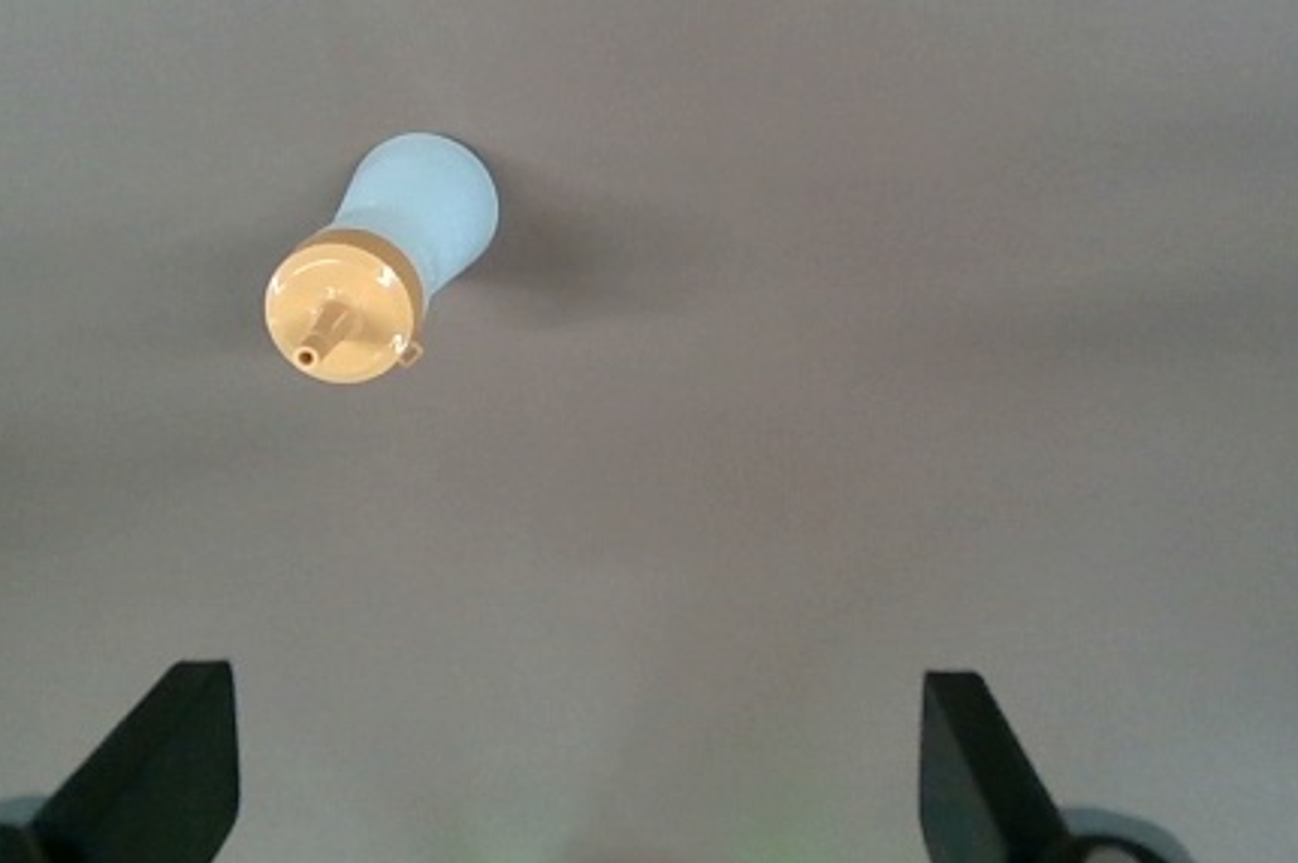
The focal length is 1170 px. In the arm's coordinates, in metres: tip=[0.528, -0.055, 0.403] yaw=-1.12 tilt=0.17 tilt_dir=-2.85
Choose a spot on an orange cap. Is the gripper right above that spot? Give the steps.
Orange cap: at (345, 294)
Spot straight below the gripper: (655, 158)
Offset right in the image: about -0.105 m
Offset up in the image: about -0.017 m
Image right, in the arm's axes = (cos(yaw), sin(yaw)) = (cos(-1.12), sin(-1.12)) = (0.436, -0.900)
Image up, in the arm's axes = (-sin(yaw), cos(yaw)) = (0.900, 0.436)
Move = offset right * image right + offset up * image up = -0.105 * (0.436, -0.900) + (-0.017) * (0.900, 0.436) = (-0.061, 0.087) m
New position = tip + move = (0.528, -0.055) + (-0.061, 0.087) = (0.467, 0.032) m
Distance to move = sqrt((-0.061)^2 + 0.087^2) = 0.106 m
Lined up (within 0.02 m)? 0.106 >= 0.02, so no
